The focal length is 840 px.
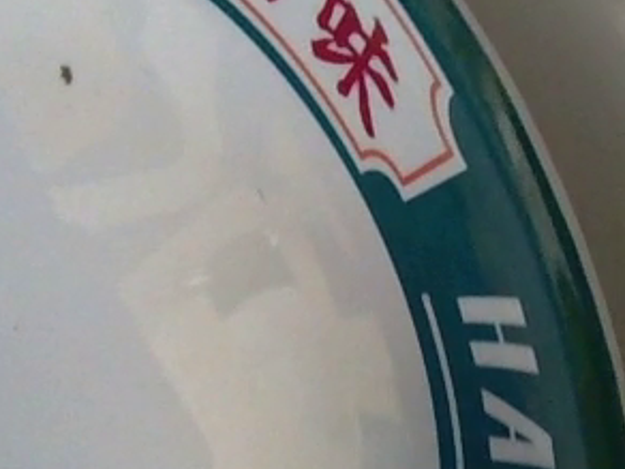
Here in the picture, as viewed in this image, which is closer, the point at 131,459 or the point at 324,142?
the point at 324,142

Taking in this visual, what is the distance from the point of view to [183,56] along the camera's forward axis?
104 millimetres

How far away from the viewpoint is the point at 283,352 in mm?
108

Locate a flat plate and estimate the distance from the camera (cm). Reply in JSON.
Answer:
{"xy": [75, 253], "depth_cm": 12.7}

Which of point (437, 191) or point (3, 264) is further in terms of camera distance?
point (3, 264)

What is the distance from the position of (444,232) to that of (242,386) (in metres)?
0.044

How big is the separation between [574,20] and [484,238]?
0.080 ft

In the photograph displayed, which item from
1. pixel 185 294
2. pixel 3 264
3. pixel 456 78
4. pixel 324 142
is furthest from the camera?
pixel 3 264

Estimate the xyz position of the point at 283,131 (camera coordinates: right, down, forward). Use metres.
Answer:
(-0.003, -0.012, 0.097)

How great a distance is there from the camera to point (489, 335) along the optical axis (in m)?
0.080

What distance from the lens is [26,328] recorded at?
138 millimetres

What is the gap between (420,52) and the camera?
7.3cm

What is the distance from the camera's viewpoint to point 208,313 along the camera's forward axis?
11.4 centimetres

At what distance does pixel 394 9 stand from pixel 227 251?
46 mm

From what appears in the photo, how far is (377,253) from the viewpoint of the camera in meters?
0.093

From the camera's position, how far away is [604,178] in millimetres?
83

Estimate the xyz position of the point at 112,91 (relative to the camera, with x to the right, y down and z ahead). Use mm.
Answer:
(-25, -18, 114)

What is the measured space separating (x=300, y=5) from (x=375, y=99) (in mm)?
12
